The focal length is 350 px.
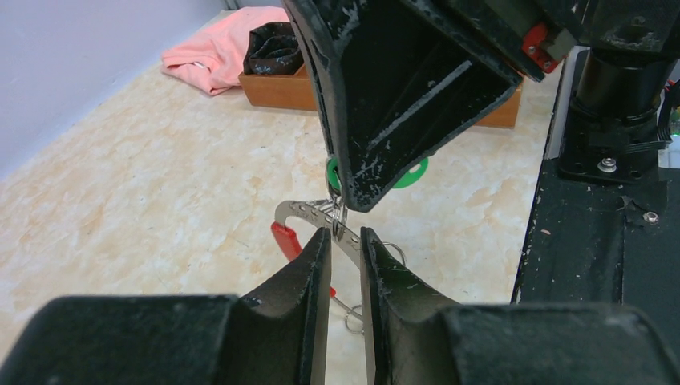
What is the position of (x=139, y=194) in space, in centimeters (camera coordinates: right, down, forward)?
(-25.5, 0.2, 42.5)

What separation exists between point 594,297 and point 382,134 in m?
0.217

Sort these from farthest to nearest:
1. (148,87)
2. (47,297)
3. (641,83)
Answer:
(148,87) → (47,297) → (641,83)

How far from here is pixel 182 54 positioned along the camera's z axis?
0.613m

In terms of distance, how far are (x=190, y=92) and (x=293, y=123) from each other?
238mm

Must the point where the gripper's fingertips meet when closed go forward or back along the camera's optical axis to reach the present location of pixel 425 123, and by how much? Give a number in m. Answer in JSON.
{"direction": "back", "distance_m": 0.022}

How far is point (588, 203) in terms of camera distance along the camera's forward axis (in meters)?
0.283

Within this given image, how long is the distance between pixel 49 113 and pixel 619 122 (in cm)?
79.8

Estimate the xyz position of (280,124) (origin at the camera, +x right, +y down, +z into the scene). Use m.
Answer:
(-0.086, -0.089, 0.453)

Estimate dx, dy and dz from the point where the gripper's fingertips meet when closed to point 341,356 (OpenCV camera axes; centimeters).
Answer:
(-0.3, 10.0, 10.3)

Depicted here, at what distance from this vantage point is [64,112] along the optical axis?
59.5 cm

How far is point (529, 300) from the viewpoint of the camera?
24.6cm

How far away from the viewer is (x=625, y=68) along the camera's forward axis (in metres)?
0.280

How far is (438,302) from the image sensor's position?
75 millimetres

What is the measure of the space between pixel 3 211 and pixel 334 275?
1.609 feet

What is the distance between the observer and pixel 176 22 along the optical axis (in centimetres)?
74.2

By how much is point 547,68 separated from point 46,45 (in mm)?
738

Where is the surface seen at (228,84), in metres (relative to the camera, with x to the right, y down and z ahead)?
(-0.178, -0.165, 0.527)

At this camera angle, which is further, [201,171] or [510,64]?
[201,171]

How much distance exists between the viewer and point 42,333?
0.032 meters

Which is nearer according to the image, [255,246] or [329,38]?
[329,38]

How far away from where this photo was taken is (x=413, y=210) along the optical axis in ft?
1.050

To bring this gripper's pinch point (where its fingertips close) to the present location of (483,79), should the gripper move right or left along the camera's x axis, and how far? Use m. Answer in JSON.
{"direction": "right", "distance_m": 0.046}

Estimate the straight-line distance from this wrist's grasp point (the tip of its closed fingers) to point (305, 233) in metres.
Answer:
0.186

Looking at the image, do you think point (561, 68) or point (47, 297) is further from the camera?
point (561, 68)

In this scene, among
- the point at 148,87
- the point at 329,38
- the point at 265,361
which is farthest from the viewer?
the point at 148,87

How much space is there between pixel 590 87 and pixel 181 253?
1.388ft
